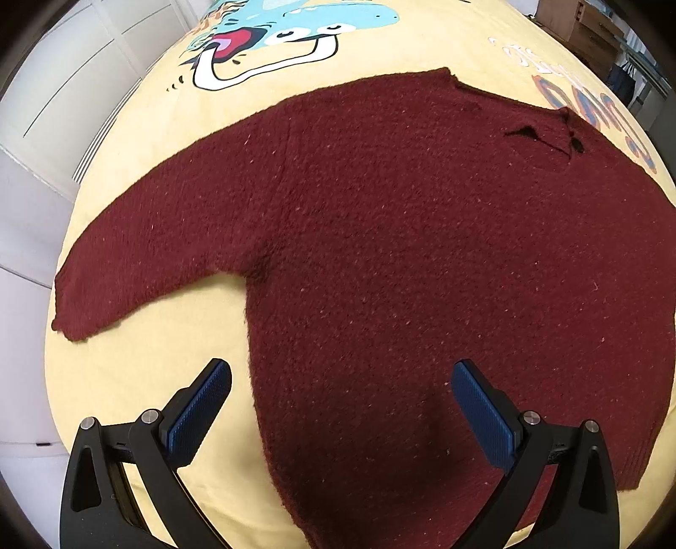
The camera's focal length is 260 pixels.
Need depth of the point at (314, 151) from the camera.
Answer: 7.5 in
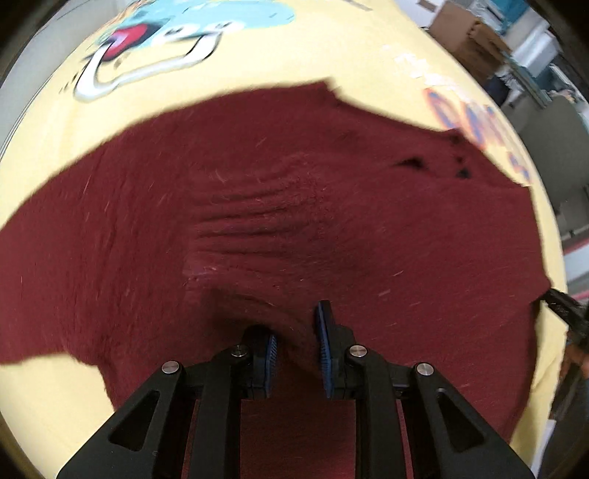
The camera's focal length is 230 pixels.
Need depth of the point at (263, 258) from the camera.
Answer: 5.2 in
